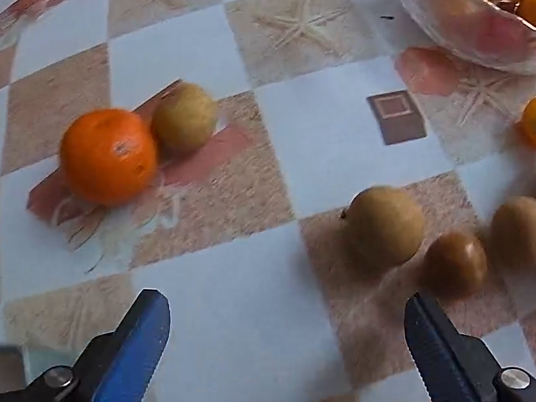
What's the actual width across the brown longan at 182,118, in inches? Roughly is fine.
1
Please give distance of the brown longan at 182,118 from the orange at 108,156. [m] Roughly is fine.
0.03
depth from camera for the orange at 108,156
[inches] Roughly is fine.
5
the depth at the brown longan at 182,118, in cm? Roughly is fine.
14
